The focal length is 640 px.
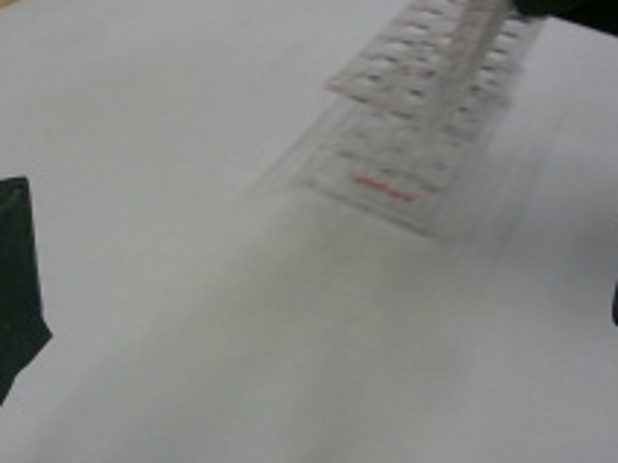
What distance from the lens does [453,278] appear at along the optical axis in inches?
13.19

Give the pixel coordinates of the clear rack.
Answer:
(432, 82)

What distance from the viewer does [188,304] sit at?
30.3cm

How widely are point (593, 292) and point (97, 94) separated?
1.051 ft

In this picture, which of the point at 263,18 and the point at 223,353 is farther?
the point at 263,18

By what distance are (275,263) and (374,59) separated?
123mm

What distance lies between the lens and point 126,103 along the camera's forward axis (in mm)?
407

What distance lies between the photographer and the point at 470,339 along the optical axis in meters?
0.309

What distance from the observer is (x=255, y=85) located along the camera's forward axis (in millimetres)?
438

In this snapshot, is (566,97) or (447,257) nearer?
(447,257)

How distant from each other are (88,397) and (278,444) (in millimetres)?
81

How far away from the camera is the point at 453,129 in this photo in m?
0.314

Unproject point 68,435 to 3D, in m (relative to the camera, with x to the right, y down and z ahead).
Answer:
(-0.096, 0.081, 0.252)

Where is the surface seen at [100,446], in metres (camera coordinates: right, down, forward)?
(-0.082, 0.085, 0.251)

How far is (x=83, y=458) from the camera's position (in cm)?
24.7

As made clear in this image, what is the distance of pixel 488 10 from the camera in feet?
0.761

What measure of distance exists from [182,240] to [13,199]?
0.825 feet

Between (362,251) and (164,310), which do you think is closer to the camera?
(164,310)
